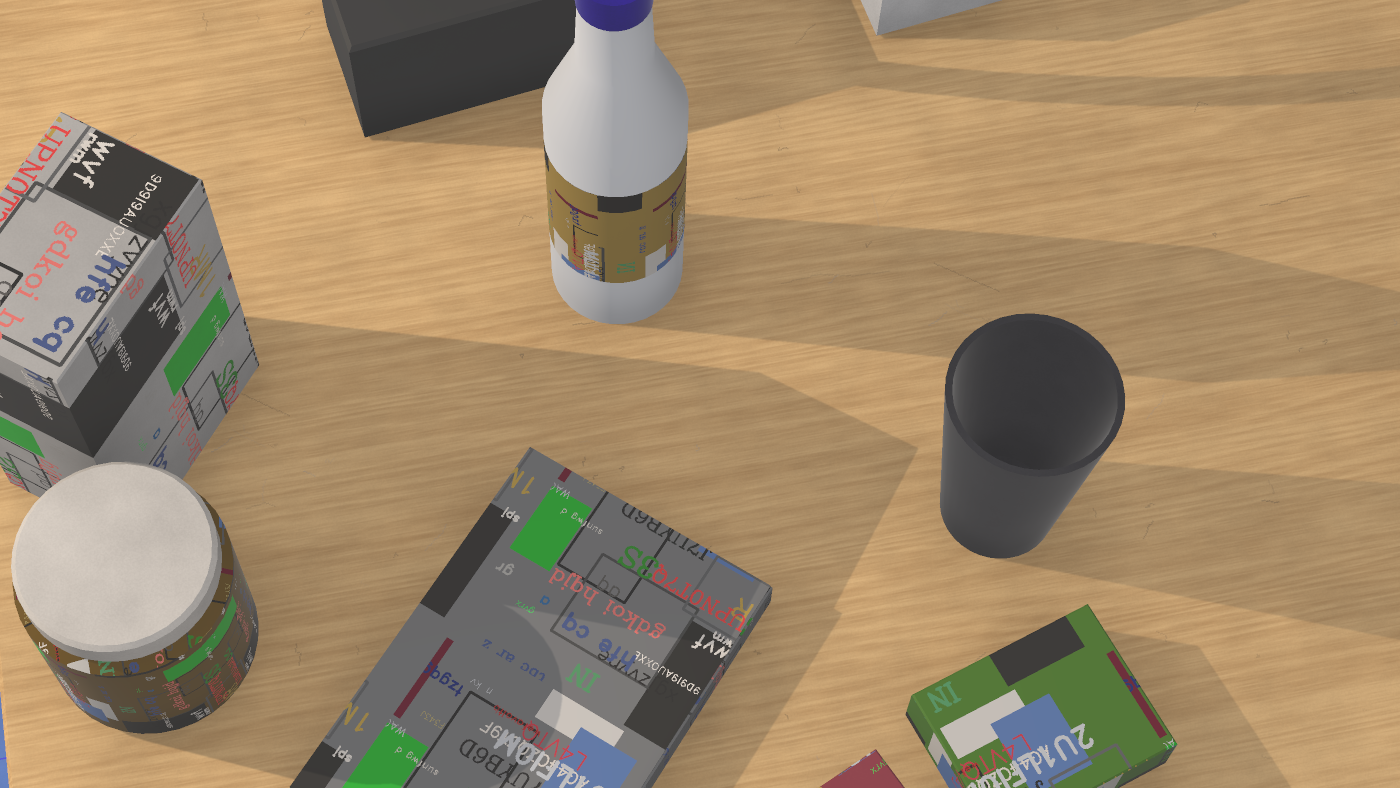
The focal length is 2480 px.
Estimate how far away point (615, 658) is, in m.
1.036
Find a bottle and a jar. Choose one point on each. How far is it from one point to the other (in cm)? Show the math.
Bottle: at (615, 165), depth ≈ 99.8 cm
Jar: at (134, 597), depth ≈ 95.6 cm
Offset across the image ≈ 25.1 cm
Depth offset = 99.8 - 95.6 = 4.2 cm
Total distance = sqrt(offset across the image^2 + depth offset^2) = sqrt(25.1^2 + 4.2^2) = 25.4 cm
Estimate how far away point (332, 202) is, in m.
1.147
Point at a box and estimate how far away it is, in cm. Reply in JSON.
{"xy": [111, 312], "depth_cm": 93.9}
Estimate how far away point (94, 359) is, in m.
0.944
